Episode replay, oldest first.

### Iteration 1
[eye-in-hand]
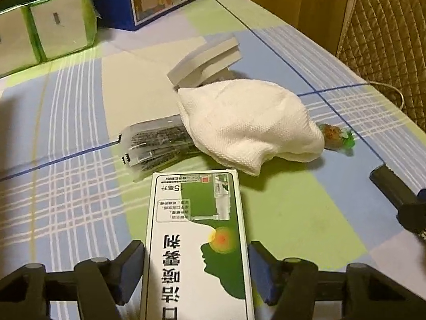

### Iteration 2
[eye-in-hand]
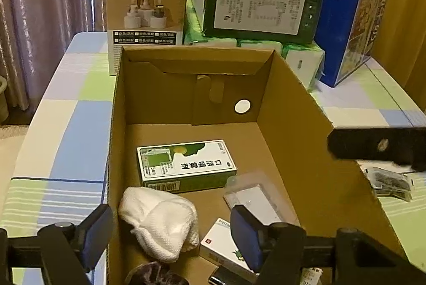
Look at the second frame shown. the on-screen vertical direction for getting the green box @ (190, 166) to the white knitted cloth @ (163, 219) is down
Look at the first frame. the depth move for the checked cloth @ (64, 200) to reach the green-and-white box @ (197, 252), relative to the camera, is closer
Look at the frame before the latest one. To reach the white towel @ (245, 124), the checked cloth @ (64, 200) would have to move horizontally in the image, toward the right.
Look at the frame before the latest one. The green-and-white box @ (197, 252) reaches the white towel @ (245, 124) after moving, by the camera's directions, 1.3 inches right, 2.9 inches up and 2.0 inches forward.
